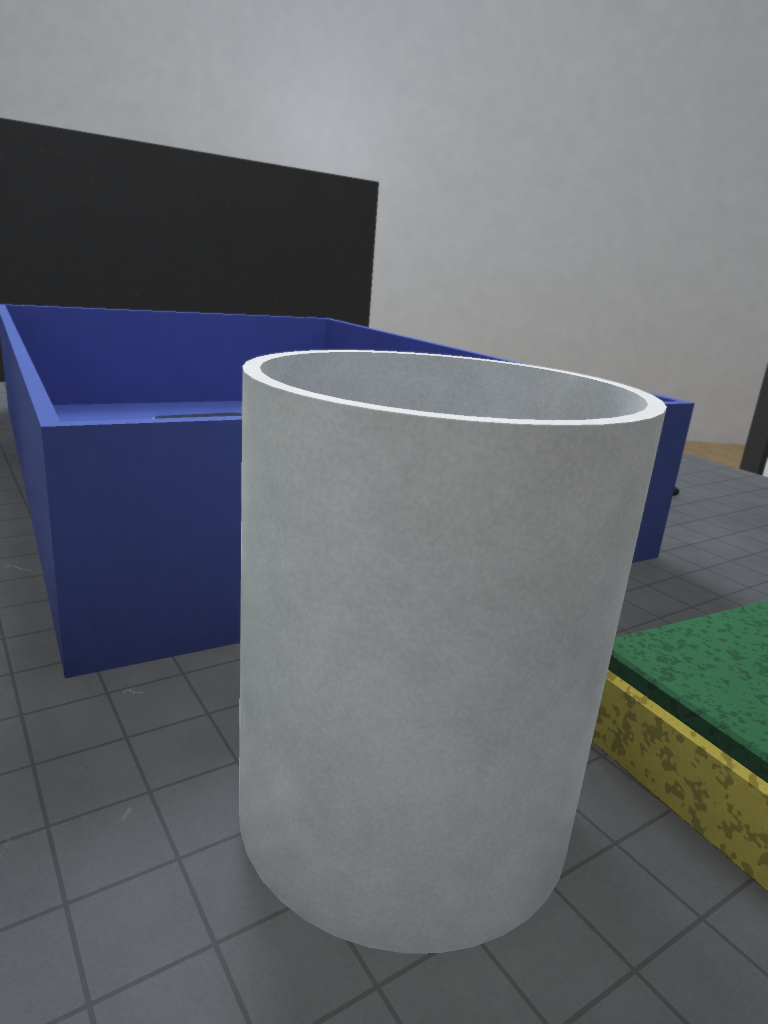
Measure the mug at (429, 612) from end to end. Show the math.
True size ≈ 12.6 cm
Edges: (392, 951), (458, 356)
Size in the image = √((458 − 392)² + (951 − 356)²) = 599 px
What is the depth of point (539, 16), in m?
3.23
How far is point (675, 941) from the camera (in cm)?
13.2
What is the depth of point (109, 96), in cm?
323.8
